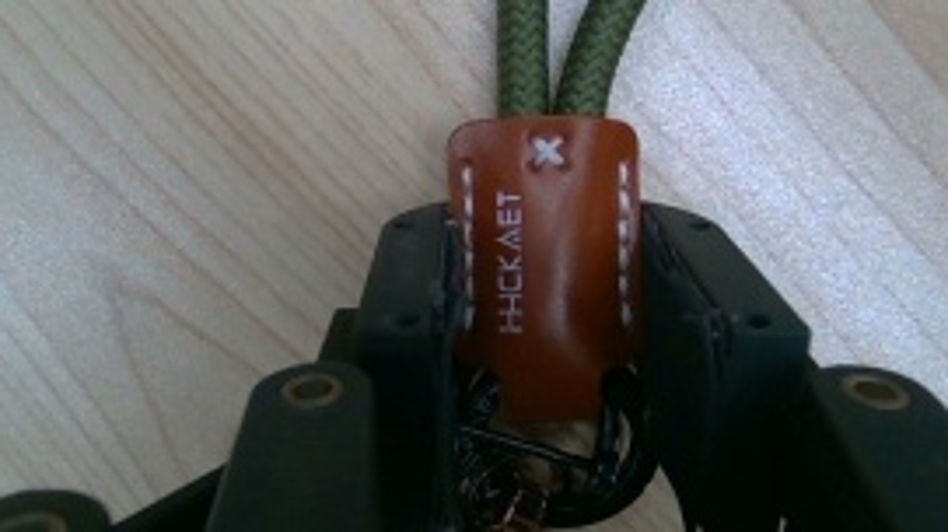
What does the brown leather tag at x=540, y=169 measure across? Answer: about 19 mm
Can you estimate how long the brown leather tag at x=540, y=169 is? Answer: about 34 mm
Looking at this photo, what's the depth of the brown leather tag at x=540, y=169? Answer: about 82 mm
